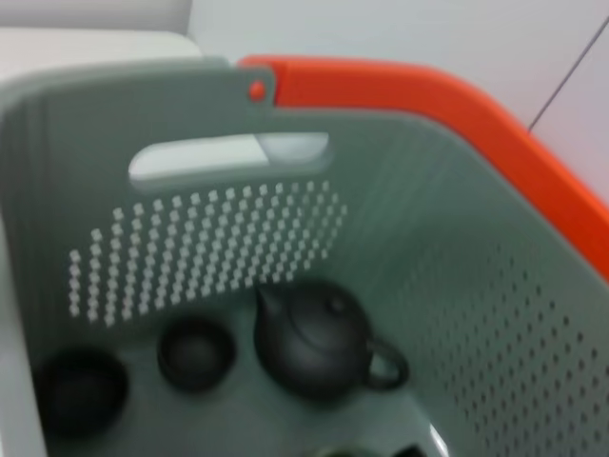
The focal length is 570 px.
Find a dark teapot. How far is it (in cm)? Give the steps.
Position in the image: (318, 347)
Endpoints: (324, 282), (335, 399)
Span in pixels = √((335 − 324)² + (399 − 282)²) = 118 px
Physical span ≈ 7.3 cm
Depth = focal length × physical span / span in pixels = 570 × 7.3 / 118 = 35.3 cm
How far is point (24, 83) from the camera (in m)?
0.208
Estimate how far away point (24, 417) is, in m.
0.165
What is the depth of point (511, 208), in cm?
30.7
